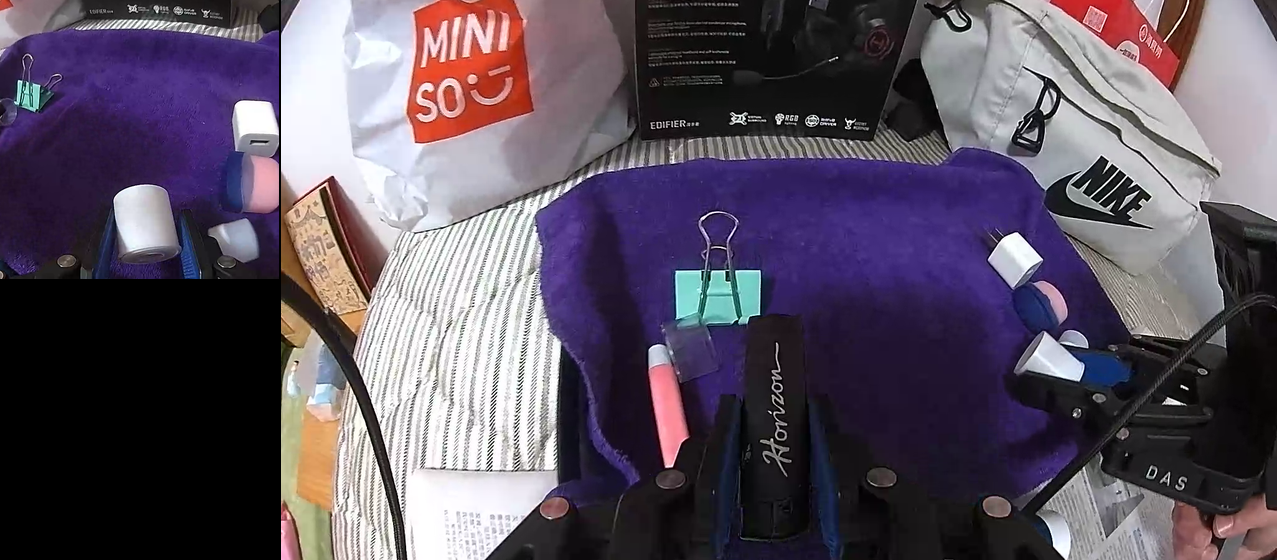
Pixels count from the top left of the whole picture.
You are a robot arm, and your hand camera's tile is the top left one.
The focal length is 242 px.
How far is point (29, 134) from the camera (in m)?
0.198
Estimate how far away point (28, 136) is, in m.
0.197
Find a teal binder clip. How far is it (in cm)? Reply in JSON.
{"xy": [30, 95], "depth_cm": 20.8}
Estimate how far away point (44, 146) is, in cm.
18.6
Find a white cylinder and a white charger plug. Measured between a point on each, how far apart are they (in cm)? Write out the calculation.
White cylinder: at (145, 224), depth: about 9.8 cm
White charger plug: at (255, 129), depth: about 13.3 cm
Gap in the image plane: about 7.8 cm
Depth gap = 13.3 - 9.8 = 3.5 cm
Distance = sqrt(gap in the image plane^2 + depth gap^2) = sqrt(7.8^2 + 3.5^2) = 8.5 cm
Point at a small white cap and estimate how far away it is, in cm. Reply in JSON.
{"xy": [238, 238], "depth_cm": 10.4}
